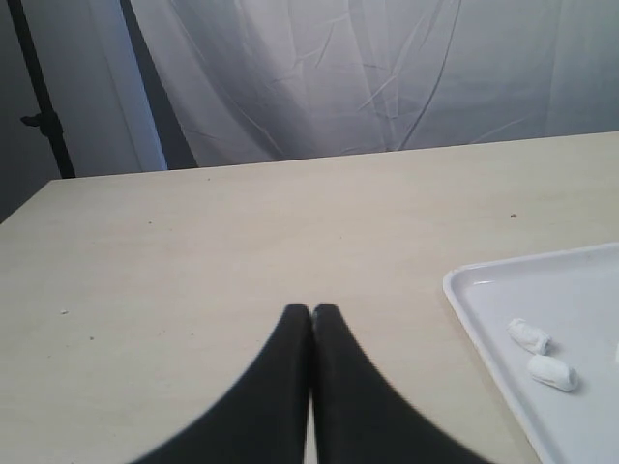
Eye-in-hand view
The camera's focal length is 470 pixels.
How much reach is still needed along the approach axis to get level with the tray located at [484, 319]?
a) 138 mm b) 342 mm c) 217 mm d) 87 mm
c
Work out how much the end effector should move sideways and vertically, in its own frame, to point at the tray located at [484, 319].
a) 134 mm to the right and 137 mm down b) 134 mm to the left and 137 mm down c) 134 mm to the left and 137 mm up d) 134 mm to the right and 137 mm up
a
